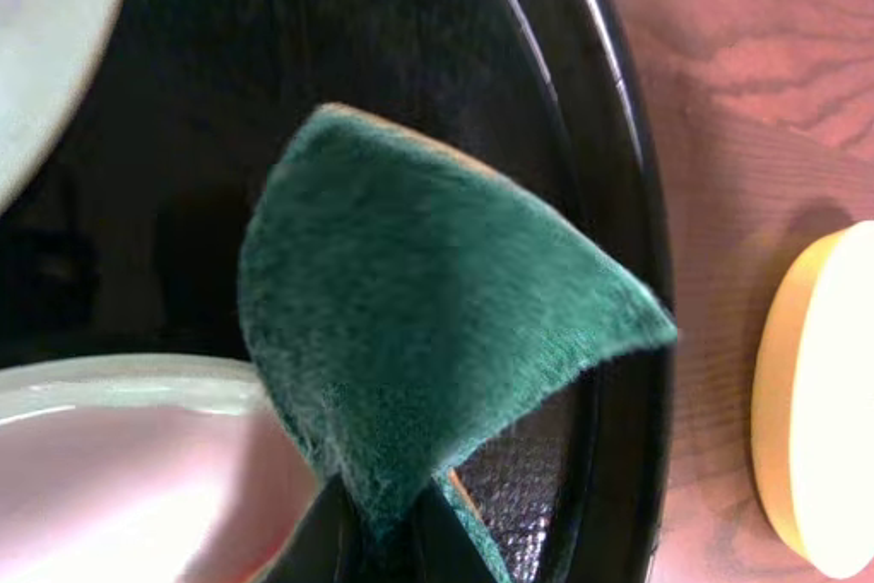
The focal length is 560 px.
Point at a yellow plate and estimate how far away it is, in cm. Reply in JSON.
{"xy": [838, 394], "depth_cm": 30.6}
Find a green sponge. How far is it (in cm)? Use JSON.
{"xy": [426, 325], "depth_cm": 8.8}
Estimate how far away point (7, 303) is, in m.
0.095
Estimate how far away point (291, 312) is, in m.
0.092
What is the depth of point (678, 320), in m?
0.226
